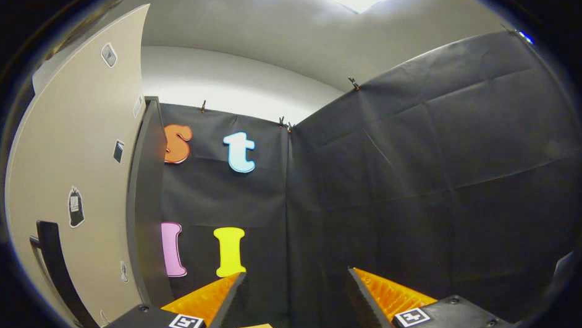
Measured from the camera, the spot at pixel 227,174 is 101 centimetres away.
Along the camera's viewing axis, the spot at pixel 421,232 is 50 centimetres out.
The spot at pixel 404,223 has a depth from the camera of 56 centimetres.
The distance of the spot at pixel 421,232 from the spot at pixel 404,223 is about 7 centimetres.
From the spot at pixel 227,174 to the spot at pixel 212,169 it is 8 centimetres.
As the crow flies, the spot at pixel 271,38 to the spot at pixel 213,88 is 80 centimetres.
